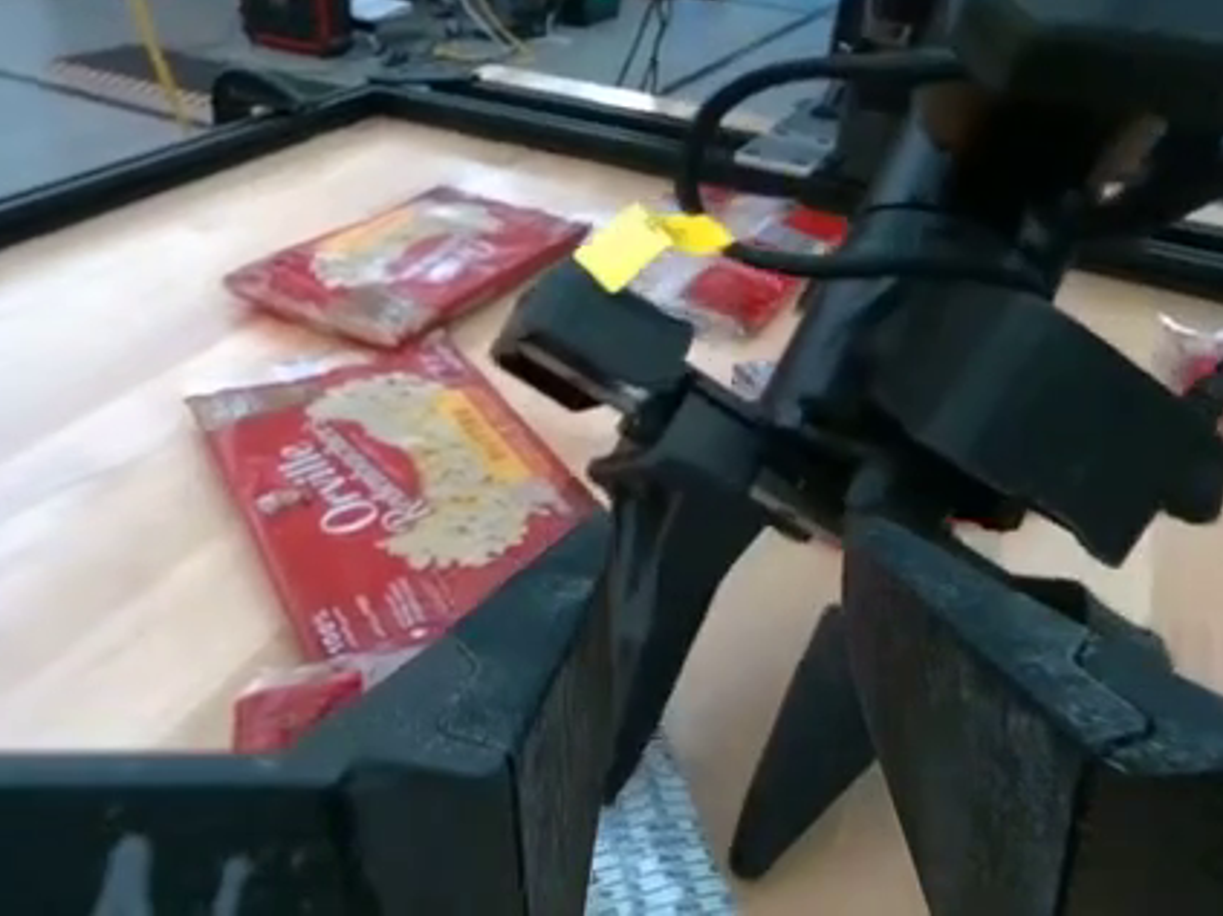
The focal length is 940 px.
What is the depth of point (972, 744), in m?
0.073
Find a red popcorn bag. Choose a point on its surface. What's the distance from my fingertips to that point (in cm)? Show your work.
Where the fingertips would meet: pixel (733, 569), depth ≈ 11.0 cm
Red popcorn bag: pixel (403, 495), depth ≈ 30.3 cm
Forward = object depth - fingertip depth = 30.3 - 11.0 = 19.3 cm
Right of the fingertips ≈ -8.9 cm
Down from the fingertips ≈ 1.0 cm
Total distance = √(forward² + right² + down²) = √(19.3² + (-8.9)² + 1.0²) = 21.3 cm
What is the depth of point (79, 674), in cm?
25.4
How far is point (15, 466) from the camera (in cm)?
32.6
